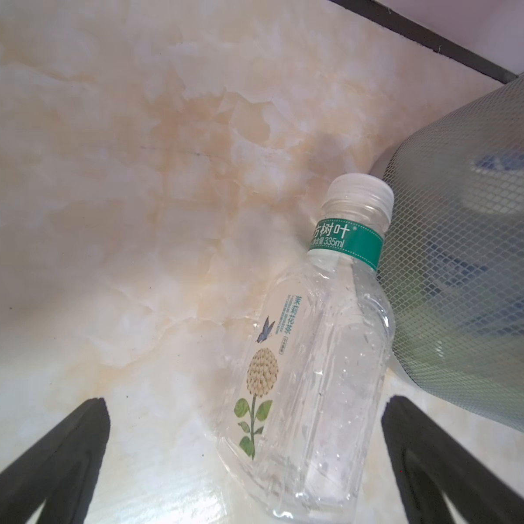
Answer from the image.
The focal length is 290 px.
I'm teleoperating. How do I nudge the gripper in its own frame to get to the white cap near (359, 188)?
6.7 cm to the right; 4.3 cm up; 9.9 cm forward.
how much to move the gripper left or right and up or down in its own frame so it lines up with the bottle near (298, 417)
2.6 cm to the right; 3.7 cm down.
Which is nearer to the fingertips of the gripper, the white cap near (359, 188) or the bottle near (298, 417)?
The bottle.
